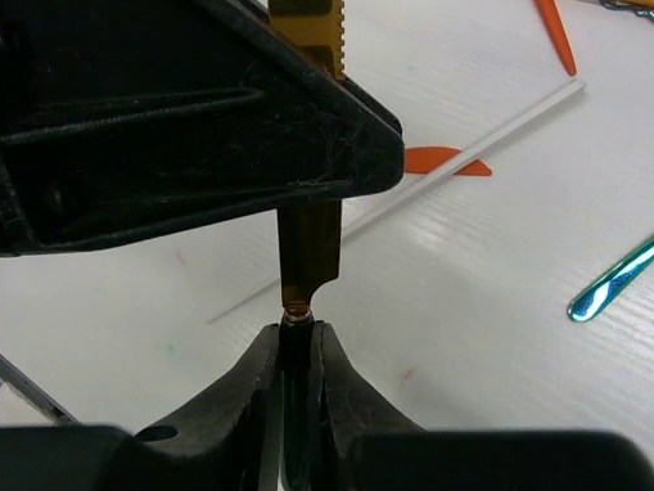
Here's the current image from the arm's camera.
(1) From the camera's point of view, which is nearer: the gold serrated knife seen at 312,234 or the teal handle seen at 649,248?
Solution: gold serrated knife
(2) Of the two, pixel 288,50 and pixel 532,160, which one is farther back?
Solution: pixel 532,160
(3) Which one is deeper in the image, pixel 35,397 or the orange knife seen at 546,17?
Solution: pixel 35,397
(4) Distance to pixel 359,57 exceeds distance to pixel 574,189 by how much, in mm?
Solution: 43
